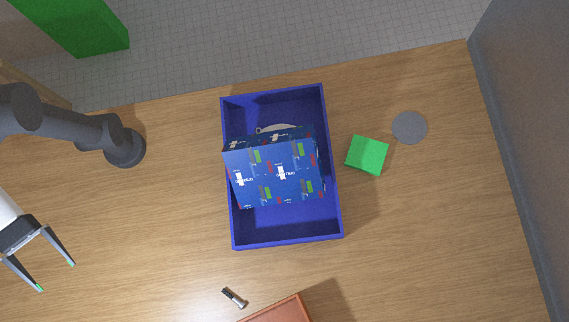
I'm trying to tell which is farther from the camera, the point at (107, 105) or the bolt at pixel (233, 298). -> I think the point at (107, 105).
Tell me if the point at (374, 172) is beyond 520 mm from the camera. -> yes
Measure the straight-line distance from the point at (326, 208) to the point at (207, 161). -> Somewhere around 334 mm.
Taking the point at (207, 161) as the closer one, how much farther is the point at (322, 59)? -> Roughly 888 mm farther from the camera.
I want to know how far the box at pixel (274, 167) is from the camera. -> 974 mm.
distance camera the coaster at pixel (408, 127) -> Its depth is about 1108 mm.
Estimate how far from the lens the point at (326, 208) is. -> 1080 mm or so.
